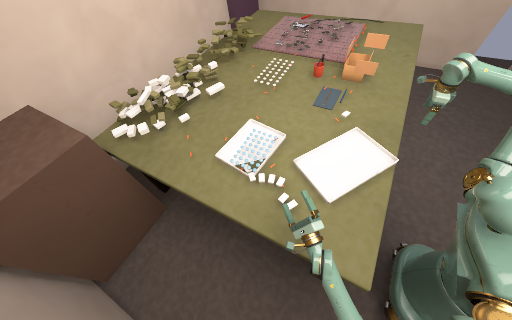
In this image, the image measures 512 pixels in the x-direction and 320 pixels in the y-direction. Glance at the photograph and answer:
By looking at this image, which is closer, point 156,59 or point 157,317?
point 157,317

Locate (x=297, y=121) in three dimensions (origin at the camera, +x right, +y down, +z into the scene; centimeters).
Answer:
(26.0, -24.1, 127.1)

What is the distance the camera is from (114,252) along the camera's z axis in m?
1.472

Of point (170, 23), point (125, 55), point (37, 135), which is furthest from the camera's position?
point (170, 23)

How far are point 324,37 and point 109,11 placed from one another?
1777mm

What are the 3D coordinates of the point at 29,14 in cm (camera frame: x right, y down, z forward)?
(-136.2, -87.5, 122.1)

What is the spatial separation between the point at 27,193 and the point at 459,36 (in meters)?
3.977

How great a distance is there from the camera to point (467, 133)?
1.997 meters

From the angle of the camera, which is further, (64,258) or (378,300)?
(378,300)

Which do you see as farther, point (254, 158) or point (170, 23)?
point (170, 23)

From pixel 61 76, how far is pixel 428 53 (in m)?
3.818

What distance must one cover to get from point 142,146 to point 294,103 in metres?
1.020

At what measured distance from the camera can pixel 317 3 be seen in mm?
2751

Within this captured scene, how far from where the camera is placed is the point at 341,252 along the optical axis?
810 mm

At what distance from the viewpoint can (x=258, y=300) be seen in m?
1.353

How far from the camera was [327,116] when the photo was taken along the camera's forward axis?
1272 mm

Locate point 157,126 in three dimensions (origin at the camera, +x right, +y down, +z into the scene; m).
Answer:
(-0.624, -0.212, 1.286)

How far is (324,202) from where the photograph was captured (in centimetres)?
94.0

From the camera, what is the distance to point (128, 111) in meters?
1.316

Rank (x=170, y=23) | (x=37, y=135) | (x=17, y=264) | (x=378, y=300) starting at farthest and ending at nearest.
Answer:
(x=170, y=23), (x=378, y=300), (x=37, y=135), (x=17, y=264)

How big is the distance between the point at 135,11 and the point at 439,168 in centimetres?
296.0

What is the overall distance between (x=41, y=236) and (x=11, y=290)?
0.232 meters

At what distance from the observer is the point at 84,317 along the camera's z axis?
105.5 cm
